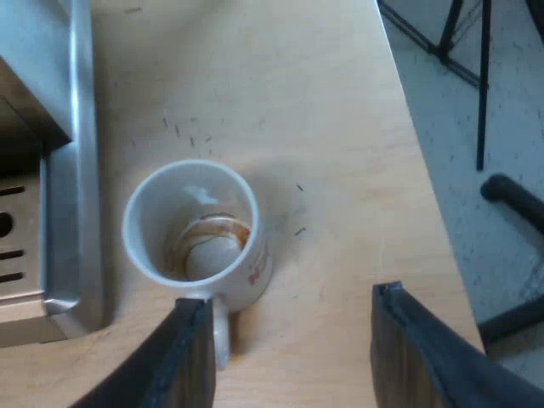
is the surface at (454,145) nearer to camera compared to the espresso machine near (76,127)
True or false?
false

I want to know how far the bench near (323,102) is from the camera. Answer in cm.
45.3 centimetres

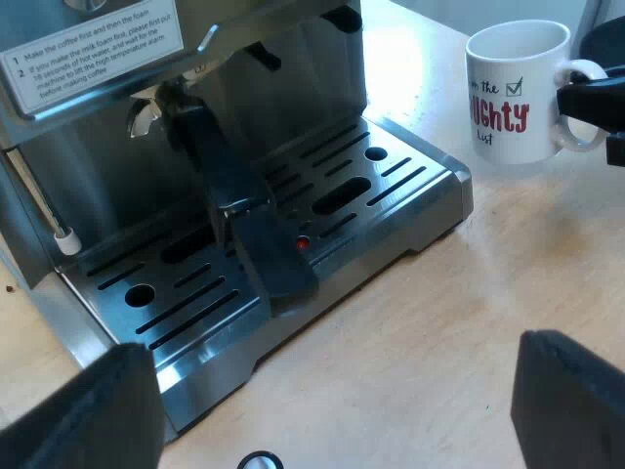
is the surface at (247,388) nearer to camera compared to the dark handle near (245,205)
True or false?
false

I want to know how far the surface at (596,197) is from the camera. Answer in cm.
53.4 centimetres

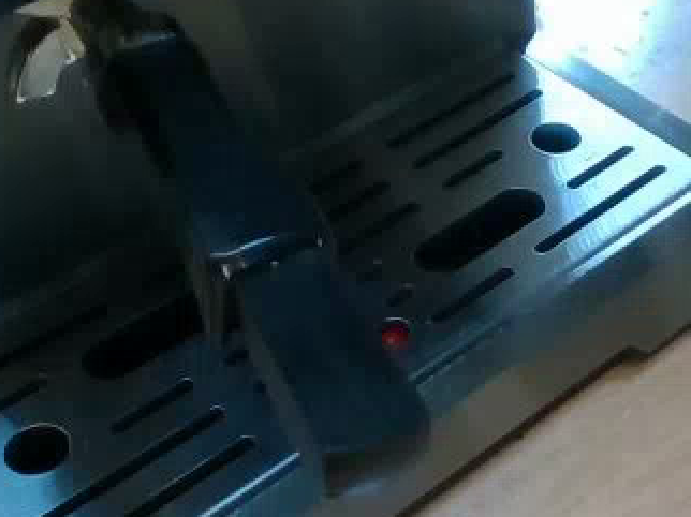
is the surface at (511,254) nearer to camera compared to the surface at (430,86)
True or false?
true

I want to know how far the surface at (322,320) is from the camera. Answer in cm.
23.4 centimetres

